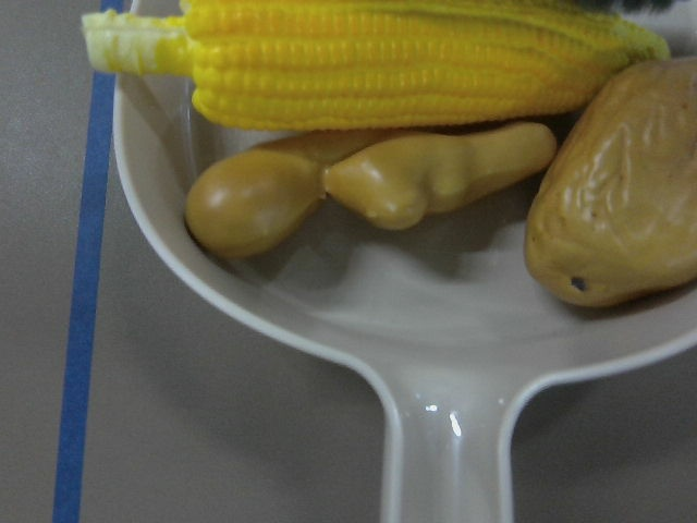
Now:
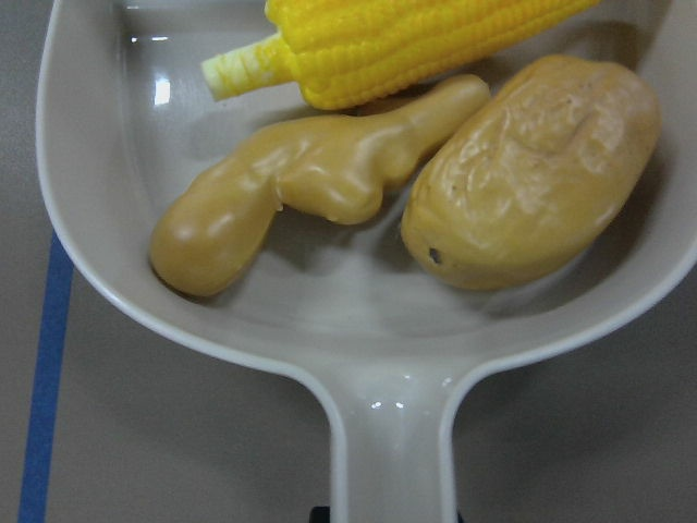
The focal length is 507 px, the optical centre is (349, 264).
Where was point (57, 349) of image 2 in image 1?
[82, 396]
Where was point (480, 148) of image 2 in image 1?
moved
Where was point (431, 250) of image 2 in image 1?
moved
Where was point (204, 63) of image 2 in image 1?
moved
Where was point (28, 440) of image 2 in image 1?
[56, 491]
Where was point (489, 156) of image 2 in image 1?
moved
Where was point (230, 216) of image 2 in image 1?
moved
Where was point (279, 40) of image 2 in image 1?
moved
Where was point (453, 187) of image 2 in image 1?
moved
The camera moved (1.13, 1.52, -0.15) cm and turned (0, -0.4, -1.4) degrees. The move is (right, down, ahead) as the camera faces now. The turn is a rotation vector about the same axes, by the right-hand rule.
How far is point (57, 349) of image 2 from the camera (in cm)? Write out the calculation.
In image 1: (82, 396)
Lens distortion: small
With the camera's turn undone = (82, 396) rotated by (0, 0.4, 1.4) degrees = (83, 389)
Shift in y = 389 - 349 = 40 px
Pixels from centre = 389 - 264 = 125 px
Depth = (focal length * move down - pixels from centre * move ahead) / shift = (507 * 1.52 - 125 * (-0.15)) / 40 = (770.64 - (-18.75)) / 40 = 789.39 / 40 = 19.7 cm
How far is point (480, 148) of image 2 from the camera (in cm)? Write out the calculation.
In image 1: it moved, so can't triangulate
Depth by eye ≈ 15.2 cm
